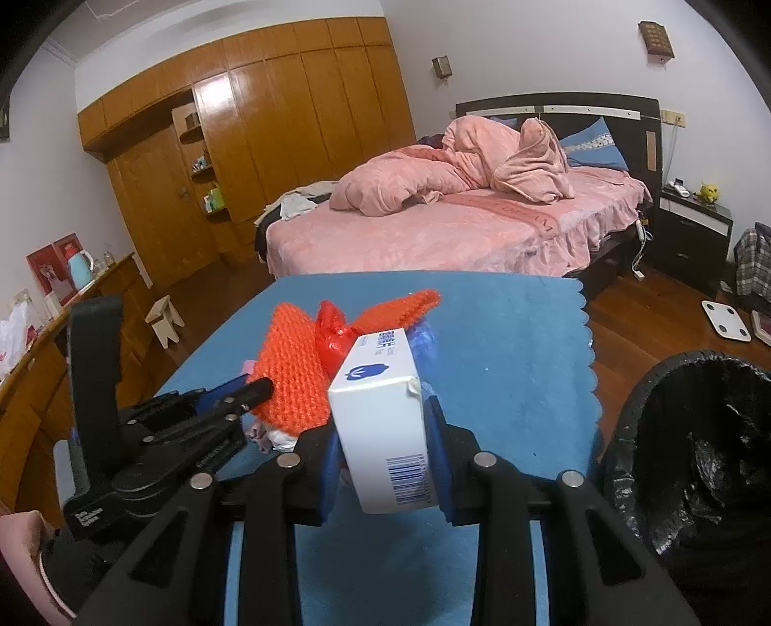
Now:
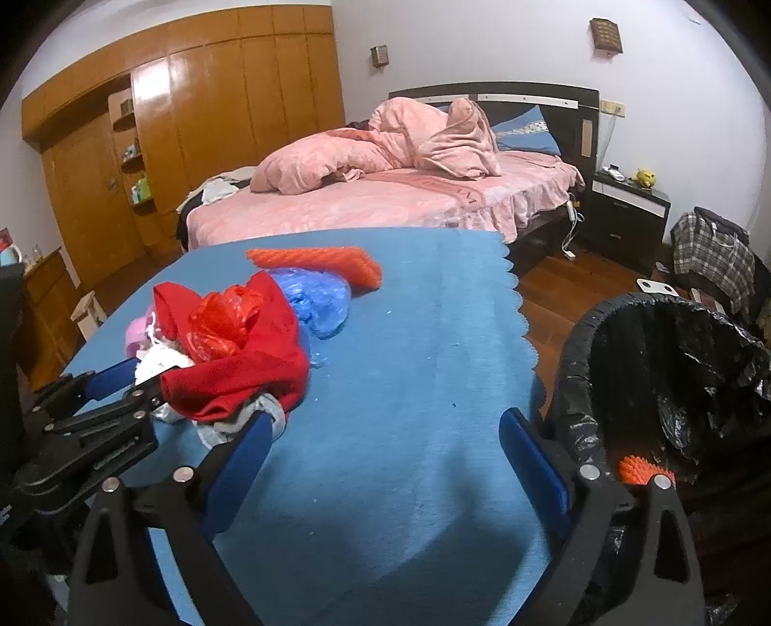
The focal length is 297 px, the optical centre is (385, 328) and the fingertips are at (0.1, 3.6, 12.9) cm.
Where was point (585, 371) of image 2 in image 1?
[634, 435]
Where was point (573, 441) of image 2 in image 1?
[614, 491]
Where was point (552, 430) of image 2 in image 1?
[603, 480]
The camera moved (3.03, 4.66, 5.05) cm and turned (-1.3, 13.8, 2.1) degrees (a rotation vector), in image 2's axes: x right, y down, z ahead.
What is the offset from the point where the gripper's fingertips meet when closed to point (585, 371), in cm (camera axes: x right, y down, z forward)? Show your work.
Match in image 1: (634, 435)
Lens distortion: too large to triangulate
Depth by eye ≈ 15.3 cm
Right of the camera ≈ 12.5 cm
Down from the camera ≈ 2.7 cm
From the fingertips = (right, down, depth) - fingertips = (12.5, 2.7, 15.3) - (0.1, 3.6, 12.9) = (12.4, -0.9, 2.4) cm
Between the fingers? no
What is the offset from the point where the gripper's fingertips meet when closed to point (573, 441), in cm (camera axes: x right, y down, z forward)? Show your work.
Match in image 1: (614, 491)
Lens distortion: too large to triangulate
Depth by eye ≈ 12.1 cm
Right of the camera ≈ 9.6 cm
Down from the camera ≈ 5.8 cm
From the fingertips = (right, down, depth) - fingertips = (9.6, 5.8, 12.1) - (0.1, 3.6, 12.9) = (9.5, 2.2, -0.8) cm
Between the fingers? no
